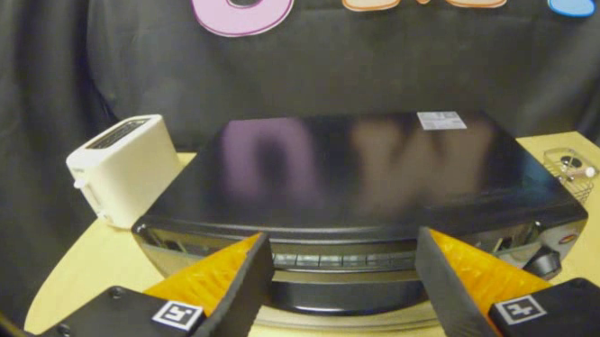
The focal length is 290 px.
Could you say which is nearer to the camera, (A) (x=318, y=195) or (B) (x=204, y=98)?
(A) (x=318, y=195)

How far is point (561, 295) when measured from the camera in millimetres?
58

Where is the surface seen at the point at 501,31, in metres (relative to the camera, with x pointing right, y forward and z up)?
(0.418, 0.450, 0.321)

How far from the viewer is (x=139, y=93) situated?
0.718 metres

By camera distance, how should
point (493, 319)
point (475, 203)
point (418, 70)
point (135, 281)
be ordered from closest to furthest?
1. point (493, 319)
2. point (475, 203)
3. point (135, 281)
4. point (418, 70)

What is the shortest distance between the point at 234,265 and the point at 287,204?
94 mm

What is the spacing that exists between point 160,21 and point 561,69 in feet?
3.256

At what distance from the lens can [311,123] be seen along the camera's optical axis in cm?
33.4

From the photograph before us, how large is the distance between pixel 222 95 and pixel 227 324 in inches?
26.34

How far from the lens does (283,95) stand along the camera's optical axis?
25.69 inches

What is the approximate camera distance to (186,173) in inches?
10.82

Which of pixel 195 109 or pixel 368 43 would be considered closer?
pixel 368 43

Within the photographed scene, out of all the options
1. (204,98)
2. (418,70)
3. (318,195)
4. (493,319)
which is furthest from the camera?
(204,98)

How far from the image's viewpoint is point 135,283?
37.5 centimetres

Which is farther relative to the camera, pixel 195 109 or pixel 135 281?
pixel 195 109

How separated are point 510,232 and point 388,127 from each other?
7.15 inches

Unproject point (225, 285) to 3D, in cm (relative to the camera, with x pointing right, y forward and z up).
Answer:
(-3.1, 10.6, -5.3)

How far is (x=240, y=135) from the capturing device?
1.099 feet

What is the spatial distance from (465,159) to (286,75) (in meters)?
0.489

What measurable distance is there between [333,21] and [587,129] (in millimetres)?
759

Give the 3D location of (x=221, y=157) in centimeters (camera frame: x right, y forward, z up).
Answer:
(-8.1, 29.5, 1.1)

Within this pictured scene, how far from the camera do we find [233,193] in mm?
235

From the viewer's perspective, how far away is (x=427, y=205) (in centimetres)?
18.5
